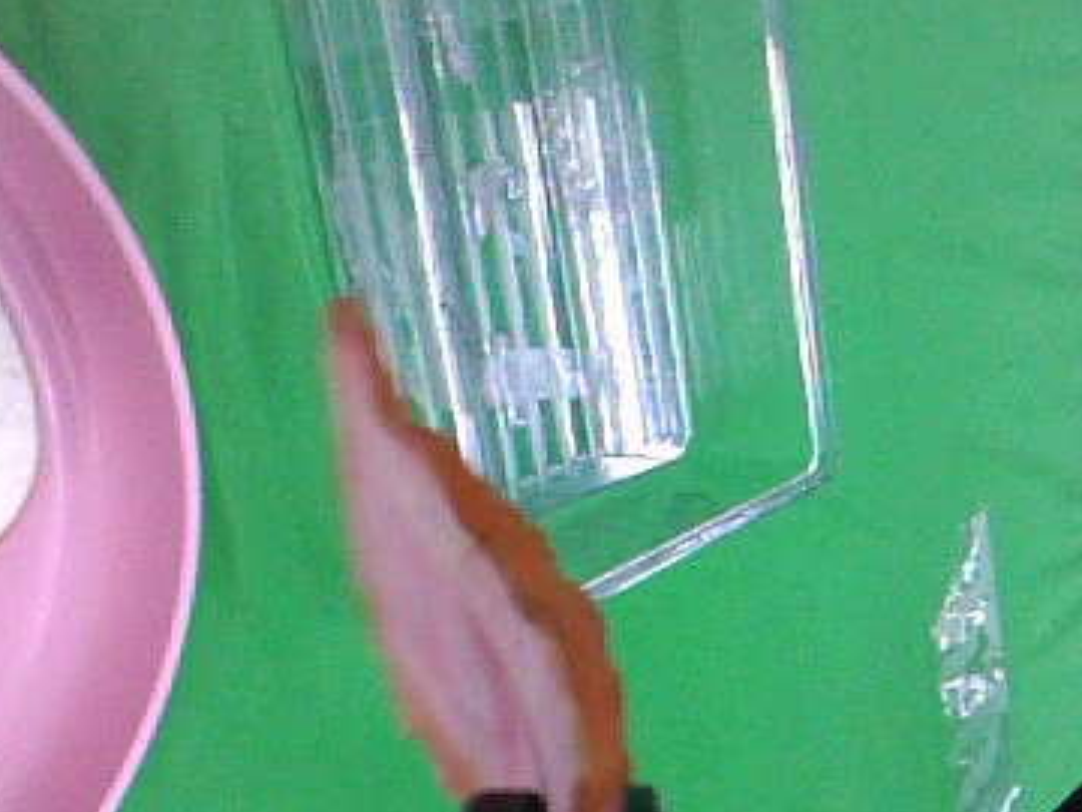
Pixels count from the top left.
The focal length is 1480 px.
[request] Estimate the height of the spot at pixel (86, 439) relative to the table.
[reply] 0.6 inches
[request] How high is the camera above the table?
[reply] 11.4 inches
